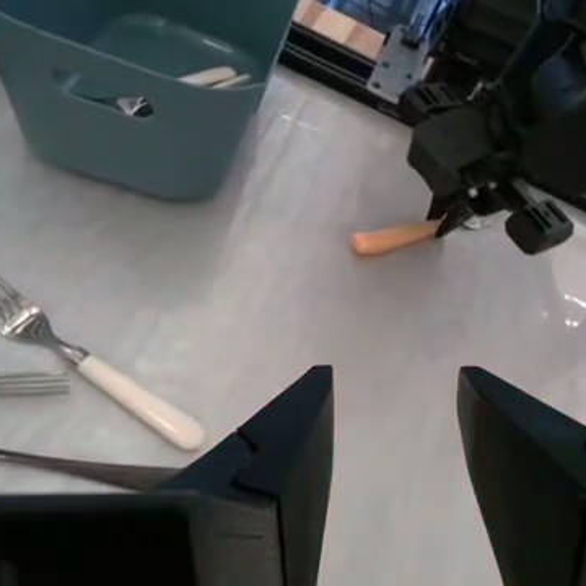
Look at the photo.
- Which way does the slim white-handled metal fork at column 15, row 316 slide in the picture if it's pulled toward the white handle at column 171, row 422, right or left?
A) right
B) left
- A
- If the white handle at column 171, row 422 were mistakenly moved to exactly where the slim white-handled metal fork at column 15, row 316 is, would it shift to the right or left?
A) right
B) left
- B
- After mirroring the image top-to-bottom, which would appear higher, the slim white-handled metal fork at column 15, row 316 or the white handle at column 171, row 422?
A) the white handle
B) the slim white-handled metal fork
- A
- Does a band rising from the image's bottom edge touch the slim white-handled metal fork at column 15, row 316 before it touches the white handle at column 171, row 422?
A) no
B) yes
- A
